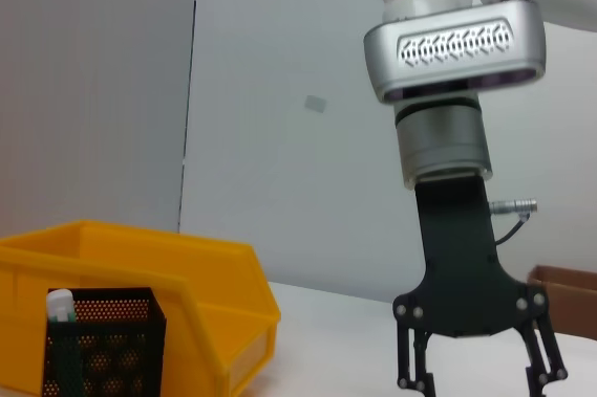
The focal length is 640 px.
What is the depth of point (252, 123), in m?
0.953
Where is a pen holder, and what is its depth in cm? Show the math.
Location: (104, 355)
Edge pixels: (45, 342), (164, 342)
Span in pixels = 164 - 45 = 119 px
Physical span ≈ 7.1 cm
Distance = focal length × physical span / span in pixels = 640 × 7.1 / 119 = 38.2 cm
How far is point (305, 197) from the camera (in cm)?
93.4
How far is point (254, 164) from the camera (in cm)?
95.5
